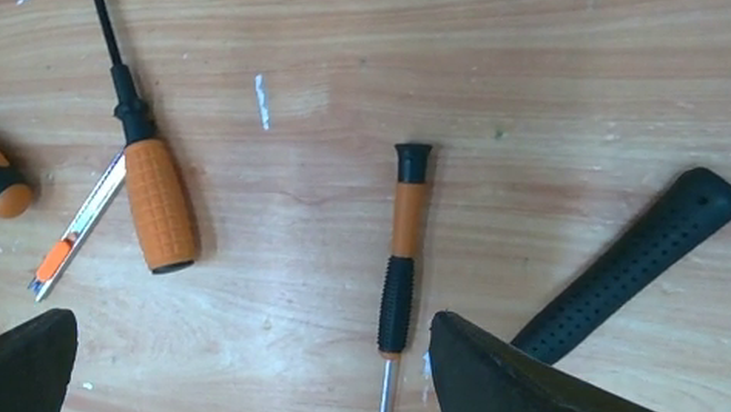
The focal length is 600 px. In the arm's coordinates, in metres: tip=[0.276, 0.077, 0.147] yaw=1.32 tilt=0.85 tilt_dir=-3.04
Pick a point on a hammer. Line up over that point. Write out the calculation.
Hammer: pixel (628, 260)
Going straight down, the gripper lands at: (369, 268)
Error right in the picture ≈ 0.103 m
Error up in the picture ≈ 0.010 m
Picture right, in the arm's axes = (cos(yaw), sin(yaw)) = (cos(1.32), sin(1.32)) = (0.248, 0.969)
Picture up, in the arm's axes = (-sin(yaw), cos(yaw)) = (-0.969, 0.248)
Move = error right · picture right + error up · picture up = 0.103 · (0.248, 0.969) + 0.010 · (-0.969, 0.248) = (0.016, 0.102) m
Target = tip + move = (0.276, 0.077) + (0.016, 0.102) = (0.292, 0.179) m
Distance to move = √(0.016² + 0.102²) = 0.103 m
Lined up before the move (within 0.02 m)? 0.103 ≥ 0.02, so no
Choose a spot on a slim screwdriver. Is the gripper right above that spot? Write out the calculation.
Slim screwdriver: pixel (400, 269)
Going straight down, the gripper lands at: (369, 268)
Error right in the picture ≈ 0.016 m
Error up in the picture ≈ 0.002 m
Picture right, in the arm's axes = (cos(yaw), sin(yaw)) = (cos(1.32), sin(1.32)) = (0.248, 0.969)
Picture up, in the arm's axes = (-sin(yaw), cos(yaw)) = (-0.969, 0.248)
Move = error right · picture right + error up · picture up = 0.016 · (0.248, 0.969) + 0.002 · (-0.969, 0.248) = (0.002, 0.016) m
Target = tip + move = (0.276, 0.077) + (0.002, 0.016) = (0.278, 0.093) m
Distance to move = √(0.002² + 0.016²) = 0.016 m
Lined up (within 0.02 m)? 0.016 < 0.02, so yes
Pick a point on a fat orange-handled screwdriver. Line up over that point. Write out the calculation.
Fat orange-handled screwdriver: pixel (150, 182)
Going straight down, the gripper lands at: (369, 268)
Error right in the picture ≈ -0.101 m
Error up in the picture ≈ 0.038 m
Picture right, in the arm's axes = (cos(yaw), sin(yaw)) = (cos(1.32), sin(1.32)) = (0.248, 0.969)
Picture up, in the arm's axes = (-sin(yaw), cos(yaw)) = (-0.969, 0.248)
Move = error right · picture right + error up · picture up = -0.101 · (0.248, 0.969) + 0.038 · (-0.969, 0.248) = (-0.062, -0.088) m
Target = tip + move = (0.276, 0.077) + (-0.062, -0.088) = (0.214, -0.011) m
Distance to move = √((-0.062)² + (-0.088)²) = 0.108 m
Lined up before the move (within 0.02 m)? 0.108 ≥ 0.02, so no
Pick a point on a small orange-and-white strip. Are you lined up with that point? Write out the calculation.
Small orange-and-white strip: pixel (77, 241)
Going straight down, the gripper lands at: (369, 268)
Error right in the picture ≈ -0.161 m
Error up in the picture ≈ 0.007 m
Picture right, in the arm's axes = (cos(yaw), sin(yaw)) = (cos(1.32), sin(1.32)) = (0.248, 0.969)
Picture up, in the arm's axes = (-sin(yaw), cos(yaw)) = (-0.969, 0.248)
Move = error right · picture right + error up · picture up = -0.161 · (0.248, 0.969) + 0.007 · (-0.969, 0.248) = (-0.047, -0.154) m
Target = tip + move = (0.276, 0.077) + (-0.047, -0.154) = (0.229, -0.077) m
Distance to move = √((-0.047)² + (-0.154)²) = 0.161 m
Lined up (within 0.02 m)? 0.161 ≥ 0.02, so no
